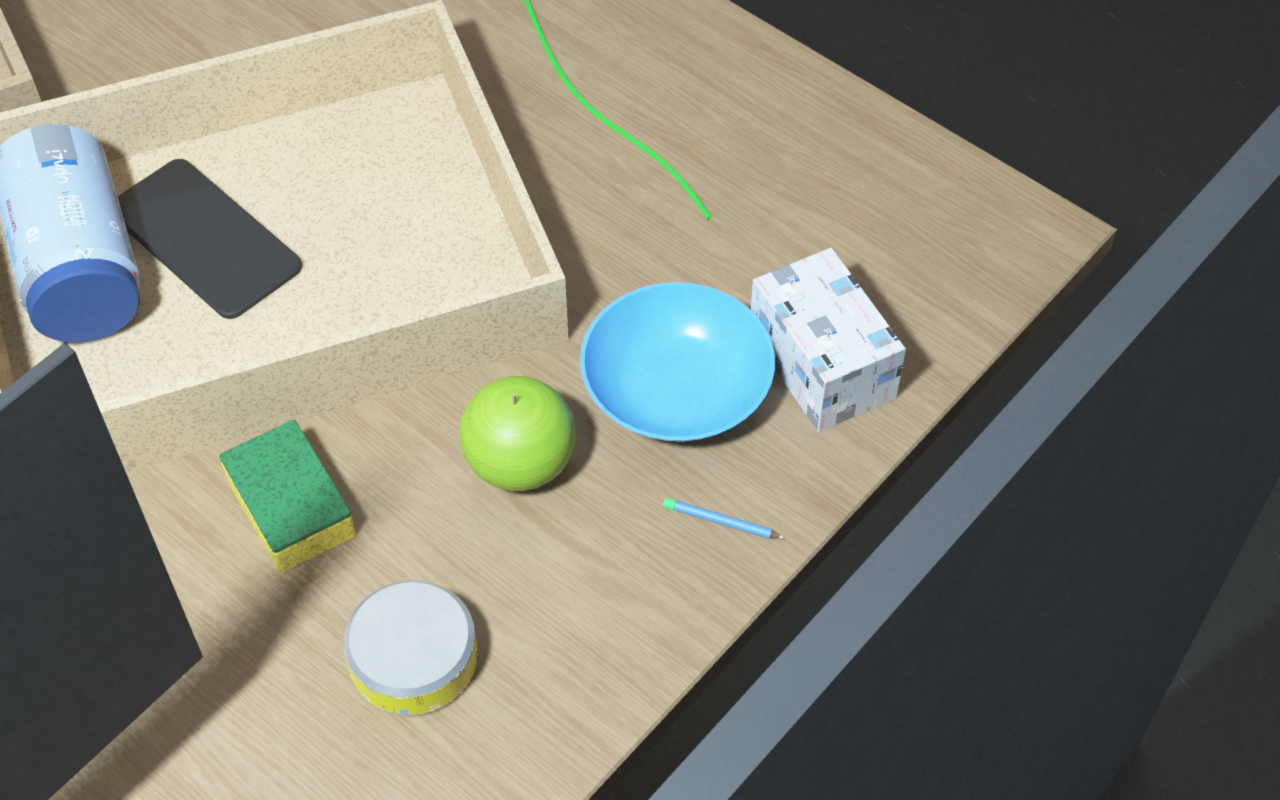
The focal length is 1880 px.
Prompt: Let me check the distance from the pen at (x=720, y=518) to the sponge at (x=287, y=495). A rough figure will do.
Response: Around 1 foot.

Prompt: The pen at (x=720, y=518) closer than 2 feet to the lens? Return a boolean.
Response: False

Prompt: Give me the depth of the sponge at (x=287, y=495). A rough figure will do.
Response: 4 feet.

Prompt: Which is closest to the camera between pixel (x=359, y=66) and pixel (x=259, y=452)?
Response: That would be pixel (x=259, y=452).

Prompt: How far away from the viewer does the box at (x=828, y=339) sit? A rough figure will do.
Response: The camera is 4 feet from the box at (x=828, y=339).

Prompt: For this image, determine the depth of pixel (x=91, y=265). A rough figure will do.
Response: Roughly 4 feet.

